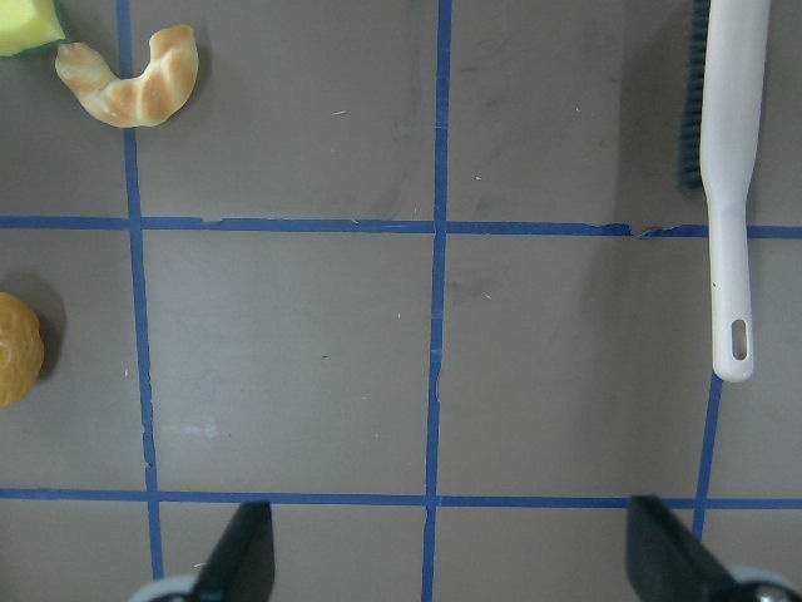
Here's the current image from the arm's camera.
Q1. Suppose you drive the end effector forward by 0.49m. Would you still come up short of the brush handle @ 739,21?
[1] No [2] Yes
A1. [1]

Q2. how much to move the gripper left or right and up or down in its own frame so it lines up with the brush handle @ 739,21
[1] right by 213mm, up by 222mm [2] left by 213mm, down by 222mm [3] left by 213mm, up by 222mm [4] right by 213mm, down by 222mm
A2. [1]

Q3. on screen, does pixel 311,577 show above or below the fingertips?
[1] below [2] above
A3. [1]

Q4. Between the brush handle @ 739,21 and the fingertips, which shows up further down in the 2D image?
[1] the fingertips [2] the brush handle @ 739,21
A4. [1]

